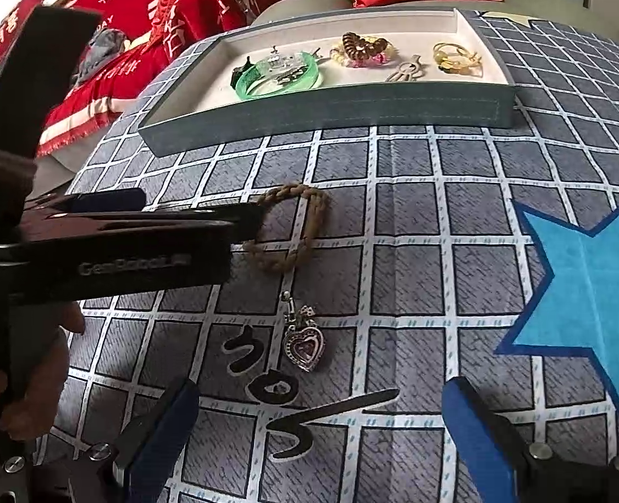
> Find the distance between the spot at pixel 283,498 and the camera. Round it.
About 11 centimetres.
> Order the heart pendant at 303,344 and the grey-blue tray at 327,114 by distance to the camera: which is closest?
Going with the heart pendant.
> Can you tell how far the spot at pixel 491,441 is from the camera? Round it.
The depth is 7 centimetres.
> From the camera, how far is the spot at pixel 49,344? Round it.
Estimated at 11 centimetres.
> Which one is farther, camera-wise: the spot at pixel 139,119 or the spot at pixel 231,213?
That would be the spot at pixel 139,119.
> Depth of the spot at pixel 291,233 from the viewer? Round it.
The spot at pixel 291,233 sits about 18 centimetres away.
